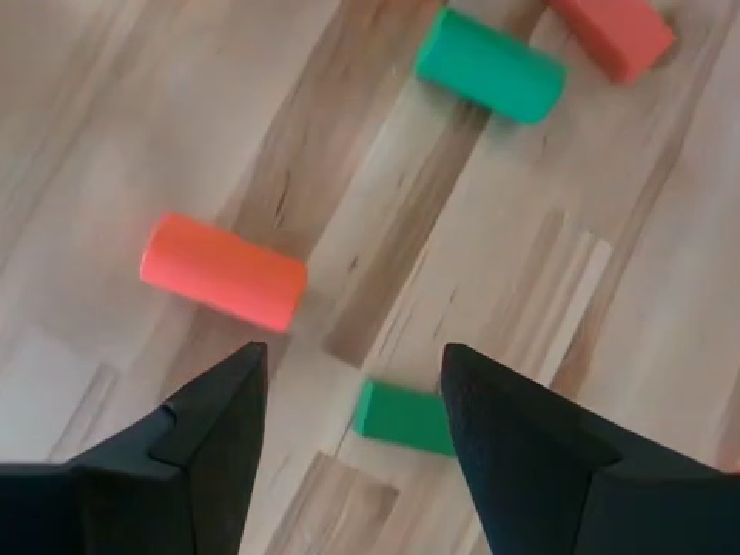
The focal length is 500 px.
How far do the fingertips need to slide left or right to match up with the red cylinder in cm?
4.7 centimetres left
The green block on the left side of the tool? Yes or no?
no
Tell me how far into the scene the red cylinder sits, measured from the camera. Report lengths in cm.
about 19.3 centimetres
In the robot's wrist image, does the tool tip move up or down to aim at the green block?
down
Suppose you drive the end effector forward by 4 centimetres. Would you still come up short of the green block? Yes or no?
yes
